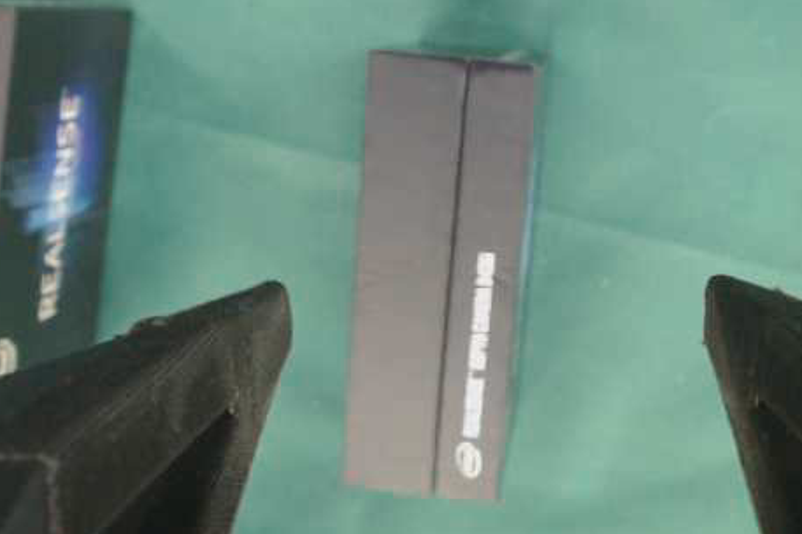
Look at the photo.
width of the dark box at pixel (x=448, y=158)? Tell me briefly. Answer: About 51 millimeters.
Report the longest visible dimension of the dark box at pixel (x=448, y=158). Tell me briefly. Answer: Roughly 139 millimeters at its longest.
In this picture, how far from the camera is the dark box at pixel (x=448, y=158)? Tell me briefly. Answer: Depth: 344 millimeters.
